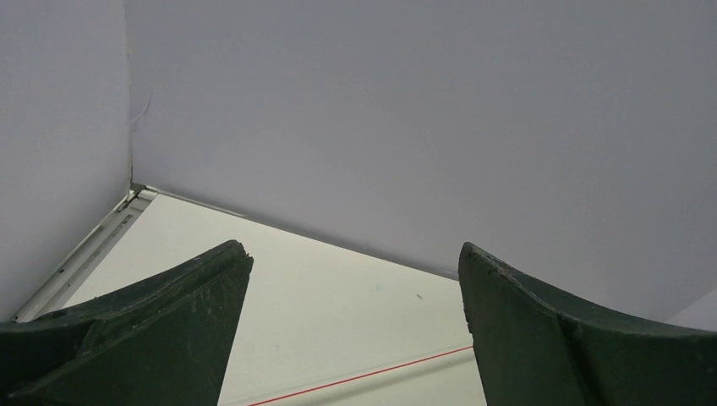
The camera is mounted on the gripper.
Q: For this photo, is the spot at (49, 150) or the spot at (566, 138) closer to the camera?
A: the spot at (49, 150)
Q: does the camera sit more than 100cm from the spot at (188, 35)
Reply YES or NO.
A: NO
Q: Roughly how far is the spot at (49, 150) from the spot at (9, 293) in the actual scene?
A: 18.6cm
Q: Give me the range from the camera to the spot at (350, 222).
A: 72.1cm
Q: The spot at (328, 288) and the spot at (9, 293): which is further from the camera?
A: the spot at (328, 288)
